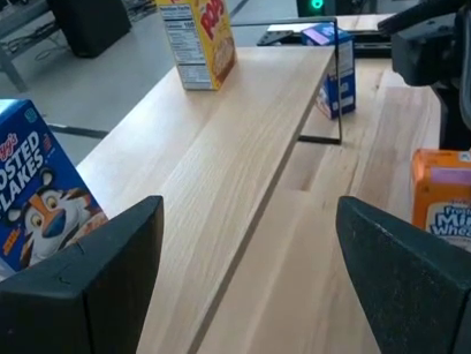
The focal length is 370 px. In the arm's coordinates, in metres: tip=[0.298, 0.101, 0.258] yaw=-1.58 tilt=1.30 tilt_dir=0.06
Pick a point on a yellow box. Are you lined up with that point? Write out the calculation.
Yellow box: pixel (194, 17)
Where the gripper would land if lowered vertically: below the image
Error right in the image ≈ -0.044 m
Error up in the image ≈ 0.288 m
Image right, in the arm's axes = (cos(yaw), sin(yaw)) = (cos(-1.58), sin(-1.58)) = (-0.009, -1.000)
Image up, in the arm's axes = (-sin(yaw), cos(yaw)) = (1.000, -0.009)
Move = error right * image right + error up * image up = -0.044 * (-0.009, -1.000) + 0.288 * (1.000, -0.009) = (0.288, 0.041) m
Target = tip + move = (0.298, 0.101) + (0.288, 0.041) = (0.586, 0.142) m
Distance to move = sqrt(0.288^2 + 0.041^2) = 0.291 m
Lined up (within 0.02 m)? 0.291 >= 0.02, so no
